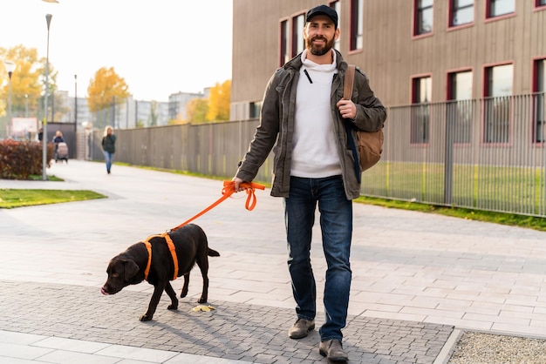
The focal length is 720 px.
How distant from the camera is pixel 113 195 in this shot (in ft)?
54.9

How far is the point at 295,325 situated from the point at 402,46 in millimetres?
20475

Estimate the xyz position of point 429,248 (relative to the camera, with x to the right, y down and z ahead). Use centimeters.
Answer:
(202, 86, 927)

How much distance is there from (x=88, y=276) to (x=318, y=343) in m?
3.01

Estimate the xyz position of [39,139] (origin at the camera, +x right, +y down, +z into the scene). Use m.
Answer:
(-10.73, -1.95, 33.00)

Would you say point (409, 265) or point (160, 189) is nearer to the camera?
point (409, 265)

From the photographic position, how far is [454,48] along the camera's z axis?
878 inches

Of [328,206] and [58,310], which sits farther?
[58,310]

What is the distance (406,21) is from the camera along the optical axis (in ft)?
78.6

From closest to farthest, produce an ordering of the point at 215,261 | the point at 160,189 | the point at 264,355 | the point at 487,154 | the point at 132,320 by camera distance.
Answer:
the point at 264,355, the point at 132,320, the point at 215,261, the point at 487,154, the point at 160,189

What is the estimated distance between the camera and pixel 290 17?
29.6 metres

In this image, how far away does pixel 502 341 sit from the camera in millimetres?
4742

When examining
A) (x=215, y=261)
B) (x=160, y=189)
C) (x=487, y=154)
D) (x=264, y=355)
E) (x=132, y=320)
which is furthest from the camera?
(x=160, y=189)

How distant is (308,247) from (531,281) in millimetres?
3288

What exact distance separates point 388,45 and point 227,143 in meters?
6.47

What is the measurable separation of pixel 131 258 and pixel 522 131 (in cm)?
888

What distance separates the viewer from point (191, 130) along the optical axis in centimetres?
2786

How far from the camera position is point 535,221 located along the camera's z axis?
1182 cm

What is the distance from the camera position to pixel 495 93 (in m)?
21.3

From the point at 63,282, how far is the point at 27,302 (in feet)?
2.87

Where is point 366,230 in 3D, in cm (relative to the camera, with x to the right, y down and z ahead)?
(146, 75, 1114)

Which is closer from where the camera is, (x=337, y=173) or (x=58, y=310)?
(x=337, y=173)

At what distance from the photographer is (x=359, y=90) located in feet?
15.1
